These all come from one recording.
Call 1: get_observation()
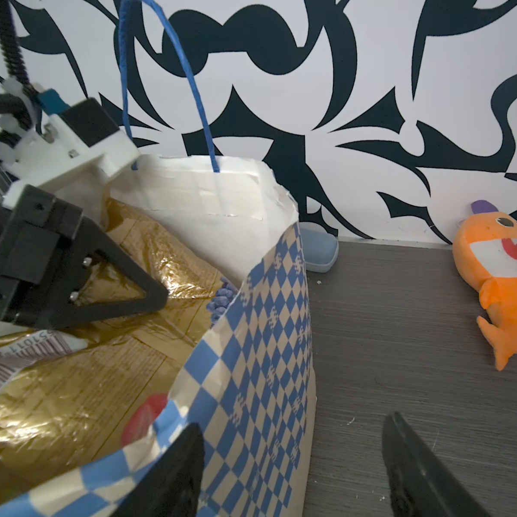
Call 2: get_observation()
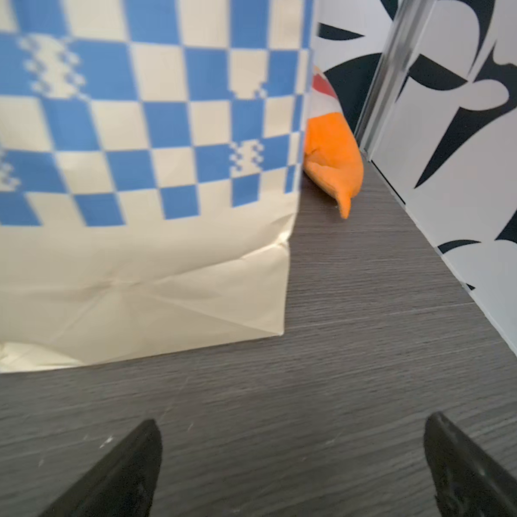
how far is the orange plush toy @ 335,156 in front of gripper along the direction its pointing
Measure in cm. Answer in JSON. {"answer_cm": 26.4}
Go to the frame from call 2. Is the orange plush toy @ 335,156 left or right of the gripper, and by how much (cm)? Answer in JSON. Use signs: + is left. {"left_cm": -3.9}
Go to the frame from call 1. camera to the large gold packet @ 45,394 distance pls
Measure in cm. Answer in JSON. {"answer_cm": 17.8}
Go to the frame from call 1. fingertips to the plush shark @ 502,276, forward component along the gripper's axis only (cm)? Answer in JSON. {"answer_cm": 28.3}
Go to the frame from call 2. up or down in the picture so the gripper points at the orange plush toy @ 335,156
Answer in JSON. {"answer": "up"}
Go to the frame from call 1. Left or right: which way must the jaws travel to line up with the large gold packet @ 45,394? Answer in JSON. {"answer": "left"}
